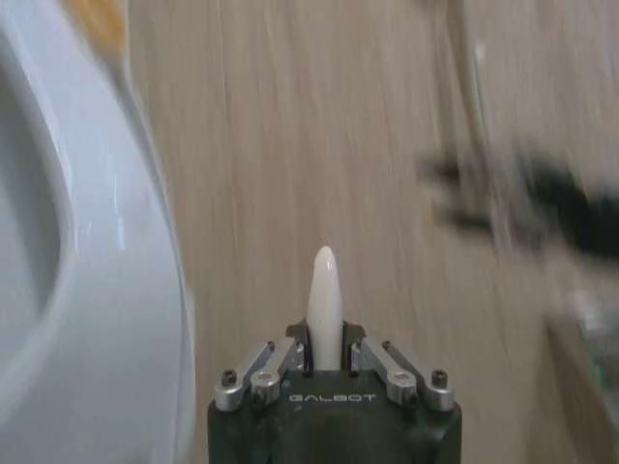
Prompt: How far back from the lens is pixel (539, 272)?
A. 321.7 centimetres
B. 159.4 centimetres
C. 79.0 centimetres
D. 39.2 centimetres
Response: D.

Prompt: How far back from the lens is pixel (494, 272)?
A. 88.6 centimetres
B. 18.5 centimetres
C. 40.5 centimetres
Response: C.

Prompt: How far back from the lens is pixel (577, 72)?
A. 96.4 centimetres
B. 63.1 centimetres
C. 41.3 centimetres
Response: C.

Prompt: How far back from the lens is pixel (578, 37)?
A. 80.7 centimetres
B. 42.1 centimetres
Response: B.

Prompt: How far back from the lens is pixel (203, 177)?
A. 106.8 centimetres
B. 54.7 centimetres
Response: B.

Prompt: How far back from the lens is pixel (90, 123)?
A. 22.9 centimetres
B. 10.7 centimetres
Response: A.

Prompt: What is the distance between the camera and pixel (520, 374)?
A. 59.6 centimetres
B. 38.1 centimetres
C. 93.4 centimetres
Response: B.

